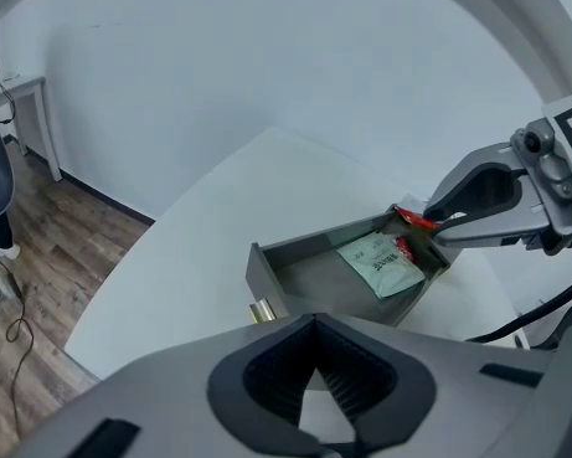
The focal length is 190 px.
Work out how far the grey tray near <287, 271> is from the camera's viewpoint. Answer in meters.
0.191 meters
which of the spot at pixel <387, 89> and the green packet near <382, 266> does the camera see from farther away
the spot at pixel <387, 89>
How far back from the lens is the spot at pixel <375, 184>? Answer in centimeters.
45.5 centimeters
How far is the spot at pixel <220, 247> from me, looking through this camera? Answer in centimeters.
19.3 centimeters
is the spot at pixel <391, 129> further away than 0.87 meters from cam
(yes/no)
no
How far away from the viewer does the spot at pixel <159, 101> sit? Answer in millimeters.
532 millimeters
